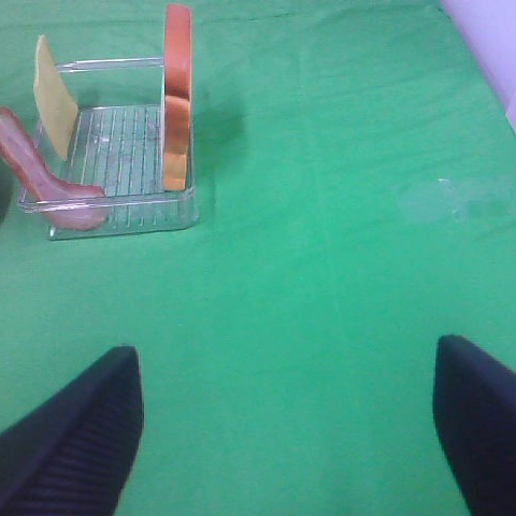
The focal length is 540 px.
fingertips to the bacon strip located at column 13, row 142 along approach axis ... 31 cm
lateral correction for the bacon strip located at column 13, row 142 ... left 19 cm
